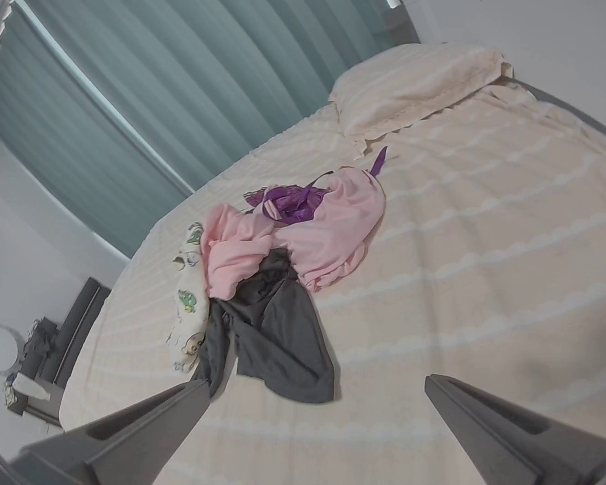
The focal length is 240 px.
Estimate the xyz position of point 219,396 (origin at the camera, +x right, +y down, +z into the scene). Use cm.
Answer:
(-12.2, 21.8, 29.0)

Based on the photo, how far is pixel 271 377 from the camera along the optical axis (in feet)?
0.818

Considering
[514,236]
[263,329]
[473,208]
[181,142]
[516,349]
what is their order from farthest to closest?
[181,142], [263,329], [473,208], [514,236], [516,349]

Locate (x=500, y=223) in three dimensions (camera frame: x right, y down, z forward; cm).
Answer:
(23.0, -2.7, 22.8)

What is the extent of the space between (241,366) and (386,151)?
457 millimetres

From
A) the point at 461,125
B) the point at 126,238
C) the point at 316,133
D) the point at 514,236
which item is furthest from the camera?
the point at 126,238

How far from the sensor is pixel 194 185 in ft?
5.952

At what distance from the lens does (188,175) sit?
68.96 inches

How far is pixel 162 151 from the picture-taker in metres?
1.603

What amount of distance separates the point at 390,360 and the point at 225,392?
235 mm

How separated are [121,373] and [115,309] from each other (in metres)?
0.584

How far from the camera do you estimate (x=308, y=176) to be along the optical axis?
1.866 feet

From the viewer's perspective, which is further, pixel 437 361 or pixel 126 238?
pixel 126 238

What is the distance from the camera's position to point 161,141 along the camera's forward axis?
1545 mm

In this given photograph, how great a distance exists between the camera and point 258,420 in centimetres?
23.5

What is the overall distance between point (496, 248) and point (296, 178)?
481mm

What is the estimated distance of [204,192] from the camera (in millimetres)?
1255

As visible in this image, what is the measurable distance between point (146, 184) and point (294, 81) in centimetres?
146.9

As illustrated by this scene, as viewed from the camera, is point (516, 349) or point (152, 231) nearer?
point (516, 349)

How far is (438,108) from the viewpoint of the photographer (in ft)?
1.465

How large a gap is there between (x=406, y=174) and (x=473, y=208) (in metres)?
0.142

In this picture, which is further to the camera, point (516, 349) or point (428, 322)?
point (428, 322)

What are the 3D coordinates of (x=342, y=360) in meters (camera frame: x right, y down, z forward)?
(0.042, 0.126, 0.235)
